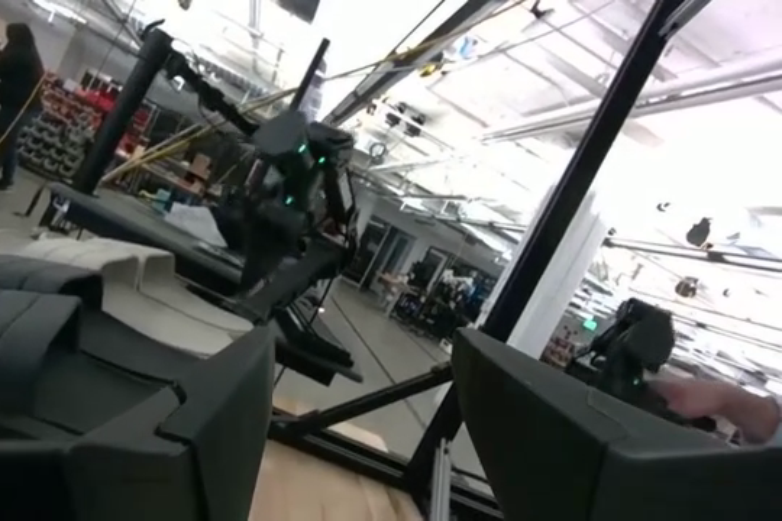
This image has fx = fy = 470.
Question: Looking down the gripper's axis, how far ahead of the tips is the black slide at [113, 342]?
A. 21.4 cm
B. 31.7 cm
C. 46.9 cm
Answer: A

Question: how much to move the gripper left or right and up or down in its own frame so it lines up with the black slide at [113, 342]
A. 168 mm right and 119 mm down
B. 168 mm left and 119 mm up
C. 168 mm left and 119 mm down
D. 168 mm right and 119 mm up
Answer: C

